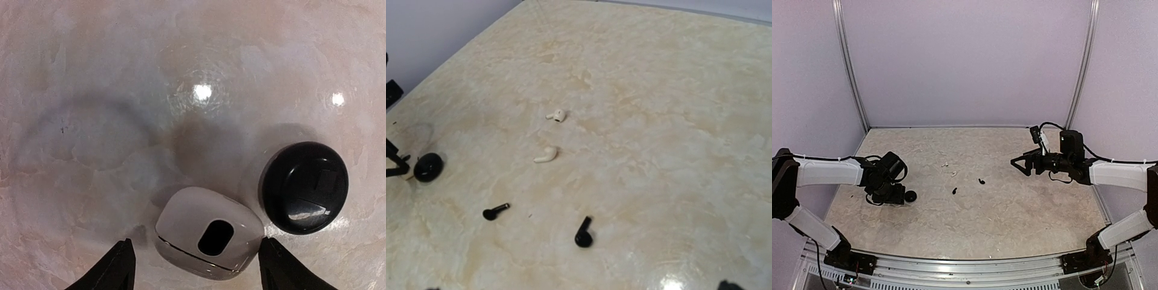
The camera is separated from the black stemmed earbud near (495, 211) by 34.7 cm.
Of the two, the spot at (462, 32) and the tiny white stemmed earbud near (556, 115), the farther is the spot at (462, 32).
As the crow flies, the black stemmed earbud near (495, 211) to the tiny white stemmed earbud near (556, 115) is 15.1 cm.
